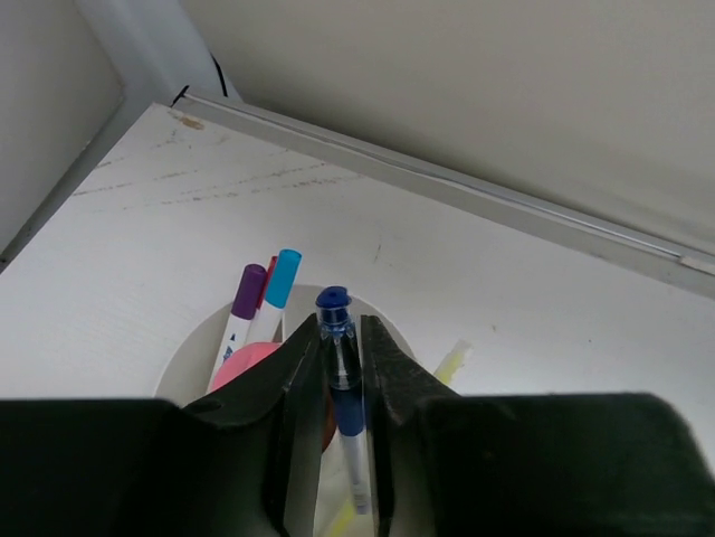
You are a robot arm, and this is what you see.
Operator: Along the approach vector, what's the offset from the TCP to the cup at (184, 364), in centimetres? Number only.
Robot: 3.5
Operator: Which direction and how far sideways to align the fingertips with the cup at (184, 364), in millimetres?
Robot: 94 left
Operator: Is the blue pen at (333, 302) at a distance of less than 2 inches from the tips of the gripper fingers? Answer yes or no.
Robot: yes
